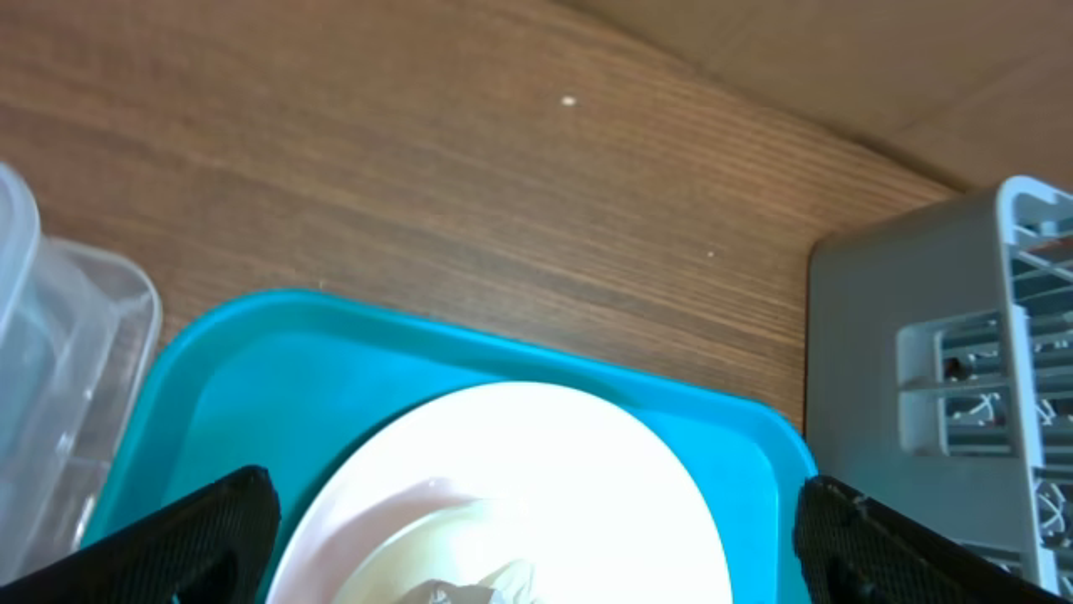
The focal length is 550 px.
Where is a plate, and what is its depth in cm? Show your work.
Location: (527, 443)
Edges: (318, 493), (699, 492)
Size in the image = sqrt((699 - 318)**2 + (493 - 492)**2) = 381 px
Real size ~ 15.7 cm
Distance from the camera = focal length * real size / size in the image = 550 * 15.7 / 381 = 22.7 cm
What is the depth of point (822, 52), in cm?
30.5
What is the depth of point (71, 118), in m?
0.22
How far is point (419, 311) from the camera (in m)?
0.25
